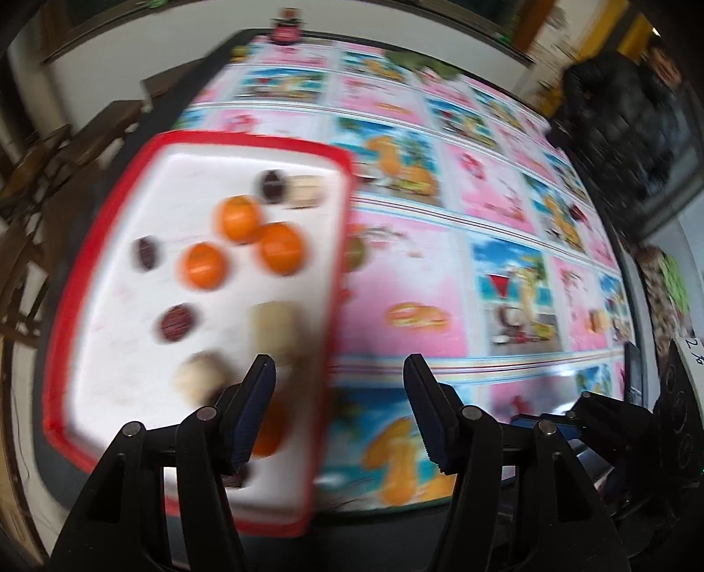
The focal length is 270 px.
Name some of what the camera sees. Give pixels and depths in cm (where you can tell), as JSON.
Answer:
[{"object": "pink-and-blue printed cloth", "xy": [441, 273], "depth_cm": 23.3}, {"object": "red-rimmed white tray", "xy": [97, 312]}]

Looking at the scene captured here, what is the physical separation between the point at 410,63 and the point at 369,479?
2.235 ft

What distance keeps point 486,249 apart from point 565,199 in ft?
0.977

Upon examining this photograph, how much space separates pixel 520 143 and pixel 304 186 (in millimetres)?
463

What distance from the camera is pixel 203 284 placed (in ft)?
0.529

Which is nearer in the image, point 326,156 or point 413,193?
point 326,156

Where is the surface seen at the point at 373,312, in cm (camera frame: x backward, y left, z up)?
(-20.4, -1.6, -2.0)

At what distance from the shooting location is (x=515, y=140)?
403mm

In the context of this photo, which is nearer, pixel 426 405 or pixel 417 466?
pixel 426 405

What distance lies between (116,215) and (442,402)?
0.874 feet

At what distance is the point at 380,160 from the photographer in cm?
27.5

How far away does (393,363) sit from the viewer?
0.629ft

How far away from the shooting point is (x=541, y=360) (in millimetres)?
223

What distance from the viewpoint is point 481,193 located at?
29.4cm

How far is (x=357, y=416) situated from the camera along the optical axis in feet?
0.561

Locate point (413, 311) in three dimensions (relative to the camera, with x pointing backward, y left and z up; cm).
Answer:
(-21.2, -4.9, -2.0)

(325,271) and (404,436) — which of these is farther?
(325,271)

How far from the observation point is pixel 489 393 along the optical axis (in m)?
0.198
